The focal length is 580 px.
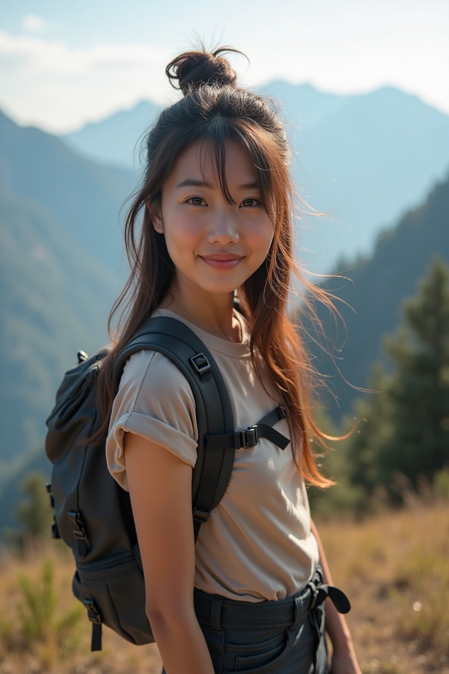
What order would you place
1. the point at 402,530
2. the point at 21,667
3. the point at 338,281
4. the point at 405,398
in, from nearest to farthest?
1. the point at 21,667
2. the point at 402,530
3. the point at 405,398
4. the point at 338,281

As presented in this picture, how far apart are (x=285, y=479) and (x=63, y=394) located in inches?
21.9

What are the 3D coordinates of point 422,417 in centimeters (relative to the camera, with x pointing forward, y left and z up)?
(1648, -563, -227)

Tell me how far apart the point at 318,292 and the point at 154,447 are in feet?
2.33

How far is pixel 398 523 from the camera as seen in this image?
5301 mm

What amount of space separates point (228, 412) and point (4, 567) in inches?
196

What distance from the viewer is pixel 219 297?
4.65 feet

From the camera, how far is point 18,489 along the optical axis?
220 ft

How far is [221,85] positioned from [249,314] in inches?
23.0

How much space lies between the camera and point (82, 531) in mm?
1226

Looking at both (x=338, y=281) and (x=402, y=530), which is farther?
(x=338, y=281)

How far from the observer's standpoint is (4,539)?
3431 cm

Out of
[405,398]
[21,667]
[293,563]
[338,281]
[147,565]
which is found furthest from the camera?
[338,281]

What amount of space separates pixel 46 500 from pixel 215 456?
27.3 m

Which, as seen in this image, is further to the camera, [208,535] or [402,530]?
[402,530]

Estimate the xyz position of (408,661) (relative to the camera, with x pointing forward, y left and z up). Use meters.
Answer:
(2.67, -0.84, -1.49)

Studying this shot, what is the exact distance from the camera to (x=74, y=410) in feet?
4.33

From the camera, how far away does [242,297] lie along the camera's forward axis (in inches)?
64.6

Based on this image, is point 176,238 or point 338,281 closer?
point 176,238

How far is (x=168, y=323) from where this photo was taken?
118cm

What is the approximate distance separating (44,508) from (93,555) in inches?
1038

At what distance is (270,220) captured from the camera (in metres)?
1.28

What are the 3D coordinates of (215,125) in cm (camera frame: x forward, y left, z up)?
(122, 2, 44)
